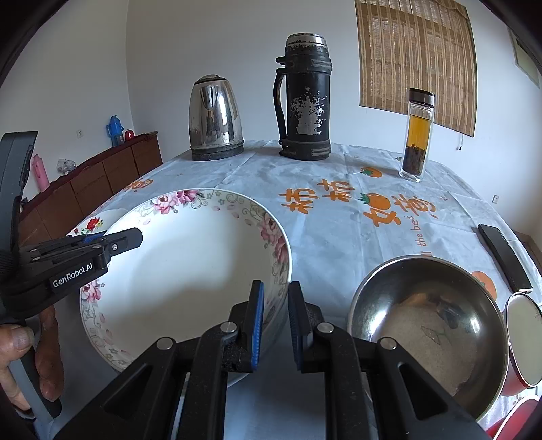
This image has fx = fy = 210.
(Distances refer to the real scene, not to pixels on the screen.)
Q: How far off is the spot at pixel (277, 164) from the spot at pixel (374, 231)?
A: 28.9 cm
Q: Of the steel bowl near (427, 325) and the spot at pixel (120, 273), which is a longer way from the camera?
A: the spot at pixel (120, 273)
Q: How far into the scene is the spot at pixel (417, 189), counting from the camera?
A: 35.8 cm
